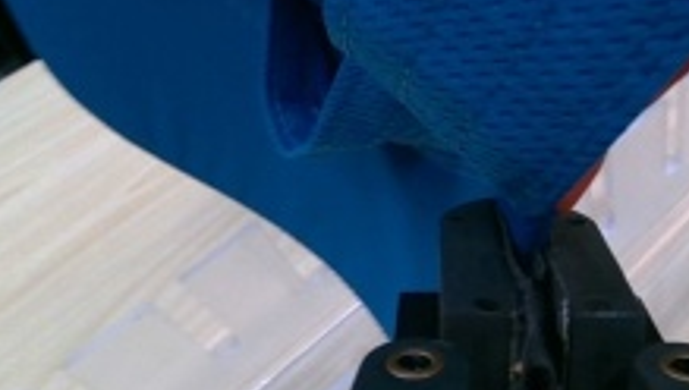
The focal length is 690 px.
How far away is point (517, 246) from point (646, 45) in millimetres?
32

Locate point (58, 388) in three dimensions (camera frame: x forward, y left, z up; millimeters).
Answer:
(209, 81, -56)

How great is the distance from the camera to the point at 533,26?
0.078 meters

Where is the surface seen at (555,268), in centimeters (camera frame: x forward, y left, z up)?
(8.7, -2.8, -1.0)

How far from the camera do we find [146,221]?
335 millimetres

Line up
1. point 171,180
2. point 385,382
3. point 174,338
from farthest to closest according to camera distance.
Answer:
1. point 171,180
2. point 174,338
3. point 385,382

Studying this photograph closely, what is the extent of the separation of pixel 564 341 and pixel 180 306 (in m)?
0.159

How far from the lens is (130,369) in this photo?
0.699 ft

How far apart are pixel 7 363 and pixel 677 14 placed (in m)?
0.294

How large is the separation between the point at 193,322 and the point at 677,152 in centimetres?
17.4

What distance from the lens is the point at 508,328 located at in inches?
3.01

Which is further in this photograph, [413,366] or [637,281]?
[637,281]

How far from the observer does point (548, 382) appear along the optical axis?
8.0 centimetres

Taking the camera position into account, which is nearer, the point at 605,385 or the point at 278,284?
the point at 605,385

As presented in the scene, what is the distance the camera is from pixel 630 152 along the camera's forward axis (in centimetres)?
20.8

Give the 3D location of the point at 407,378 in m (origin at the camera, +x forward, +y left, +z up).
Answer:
(0.068, -0.006, -0.018)

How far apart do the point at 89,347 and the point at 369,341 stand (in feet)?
0.311

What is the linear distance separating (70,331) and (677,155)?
0.252 meters

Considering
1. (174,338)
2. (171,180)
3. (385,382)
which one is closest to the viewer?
(385,382)

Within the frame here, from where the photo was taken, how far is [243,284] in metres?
0.226

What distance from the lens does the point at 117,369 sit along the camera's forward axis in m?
0.210

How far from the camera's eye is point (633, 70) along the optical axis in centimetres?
7.7
